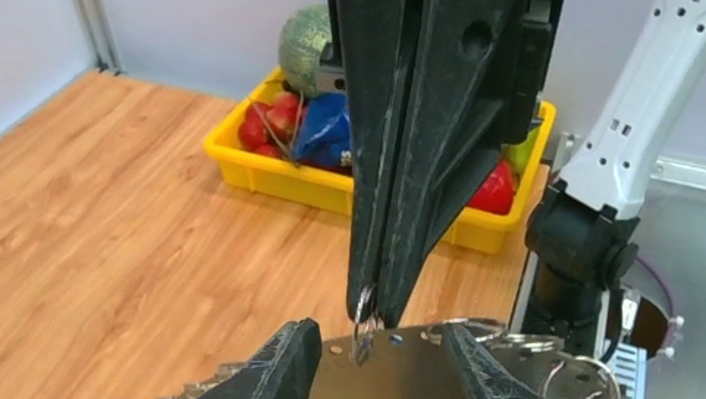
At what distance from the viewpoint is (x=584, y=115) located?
822 mm

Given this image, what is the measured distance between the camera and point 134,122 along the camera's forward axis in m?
0.897

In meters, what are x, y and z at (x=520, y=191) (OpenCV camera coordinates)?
(0.180, -0.008, 0.680)

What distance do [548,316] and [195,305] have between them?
348 mm

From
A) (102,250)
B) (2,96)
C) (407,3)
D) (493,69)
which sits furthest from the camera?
(2,96)

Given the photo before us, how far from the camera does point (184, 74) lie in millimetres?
1029

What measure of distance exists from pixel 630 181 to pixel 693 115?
35.1 centimetres

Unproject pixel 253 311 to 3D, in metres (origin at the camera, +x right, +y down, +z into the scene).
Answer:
(-0.099, 0.113, 0.633)

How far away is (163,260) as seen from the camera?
690 mm

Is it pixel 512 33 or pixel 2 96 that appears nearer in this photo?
pixel 512 33

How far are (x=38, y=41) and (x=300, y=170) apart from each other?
1.606ft

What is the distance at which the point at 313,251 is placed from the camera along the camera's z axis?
0.696 m

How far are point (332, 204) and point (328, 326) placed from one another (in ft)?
0.538

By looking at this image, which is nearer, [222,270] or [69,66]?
[222,270]

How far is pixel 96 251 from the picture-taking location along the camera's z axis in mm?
702

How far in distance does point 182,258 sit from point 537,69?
0.562 meters

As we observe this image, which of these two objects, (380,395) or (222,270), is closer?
(380,395)

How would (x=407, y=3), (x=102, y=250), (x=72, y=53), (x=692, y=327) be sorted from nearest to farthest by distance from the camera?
(x=407, y=3) → (x=692, y=327) → (x=102, y=250) → (x=72, y=53)

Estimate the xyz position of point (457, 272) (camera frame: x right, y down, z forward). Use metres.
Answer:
(0.111, 0.078, 0.669)

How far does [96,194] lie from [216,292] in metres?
0.232

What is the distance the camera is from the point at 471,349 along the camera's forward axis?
11.8 centimetres

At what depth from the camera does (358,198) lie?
0.570 ft

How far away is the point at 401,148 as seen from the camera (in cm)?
17.1
